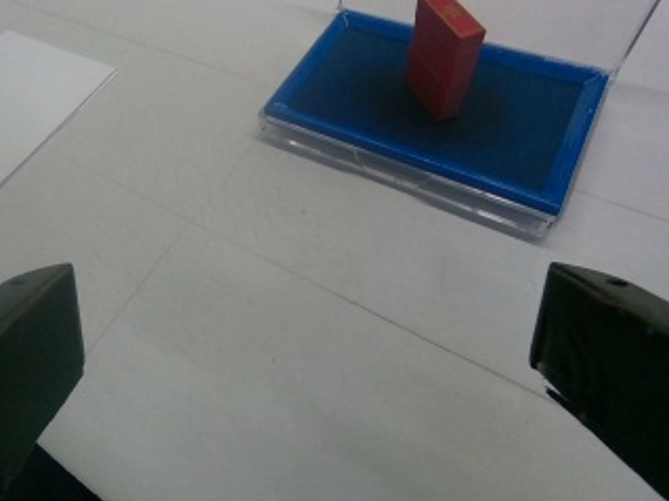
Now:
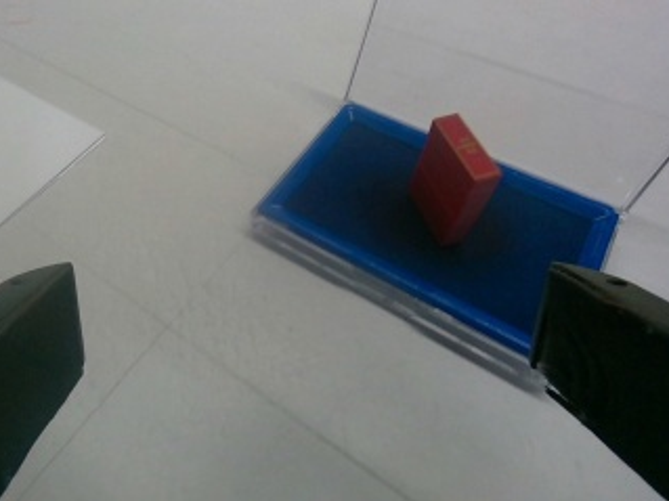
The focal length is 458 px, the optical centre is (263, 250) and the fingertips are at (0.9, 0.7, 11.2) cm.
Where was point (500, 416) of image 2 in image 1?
[504, 264]
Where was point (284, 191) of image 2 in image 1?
[287, 91]
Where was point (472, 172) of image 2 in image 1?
[457, 31]
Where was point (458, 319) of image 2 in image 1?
[460, 182]
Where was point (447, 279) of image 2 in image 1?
[446, 149]
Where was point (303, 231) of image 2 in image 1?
[308, 123]
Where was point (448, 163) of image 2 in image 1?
[434, 31]
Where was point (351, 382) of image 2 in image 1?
[364, 250]
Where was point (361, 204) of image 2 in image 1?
[361, 95]
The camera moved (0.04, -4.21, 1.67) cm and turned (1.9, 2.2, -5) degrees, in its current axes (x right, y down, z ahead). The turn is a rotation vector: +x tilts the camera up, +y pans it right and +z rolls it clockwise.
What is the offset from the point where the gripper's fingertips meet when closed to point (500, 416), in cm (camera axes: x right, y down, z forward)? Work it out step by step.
In image 1: (504, 264)
Lens distortion: small
With the camera's turn undone = (504, 264) rotated by (-1.9, -2.2, 5) degrees = (480, 299)
Parallax in y = 299 - 416 = -117 px
Pixels from centre = 299 - 250 = 49 px
Depth = (focal length · move down - pixels from centre · move ahead) / parallax = (458 · (-4.21) - 49 · 1.67) / (-117) = (-1928.18 - 81.83) / (-117) = -2010.01 / (-117) = 17.2 cm
Right of the camera = (x - centre x) · depth / focal length = (500 - 263) · 17.2 / 458 = 8.9 cm
Down from the camera = (y - centre y) · depth / focal length = (416 - 250) · 17.2 / 458 = 6.2 cm
Offset = (right, down, depth) - fingertips = (8.9, 6.2, 17.2) - (0.9, 0.7, 11.2) = (8.0, 5.5, 6.0) cm
If I closed now, would that point be between the fingertips? no
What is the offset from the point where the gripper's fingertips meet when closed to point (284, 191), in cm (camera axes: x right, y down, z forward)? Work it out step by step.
In image 1: (287, 91)
Lens distortion: small
With the camera's turn undone = (287, 91) rotated by (-1.9, -2.2, 5) degrees = (282, 110)
Parallax in y = 110 - 191 = -81 px
Pixels from centre = 110 - 250 = -140 px
Depth = (focal length · move down - pixels from centre · move ahead) / parallax = (458 · (-4.21) - (-140) · 1.67) / (-81) = (-1928.18 - (-233.8)) / (-81) = -1694.38 / (-81) = 20.9 cm
Right of the camera = (x - centre x) · depth / focal length = (284 - 263) · 20.9 / 458 = 1.0 cm
Down from the camera = (y - centre y) · depth / focal length = (191 - 250) · 20.9 / 458 = -2.7 cm
Offset = (right, down, depth) - fingertips = (1.0, -2.7, 20.9) - (0.9, 0.7, 11.2) = (0.1, -3.4, 9.7) cm
If I closed now, would that point be between the fingertips? no
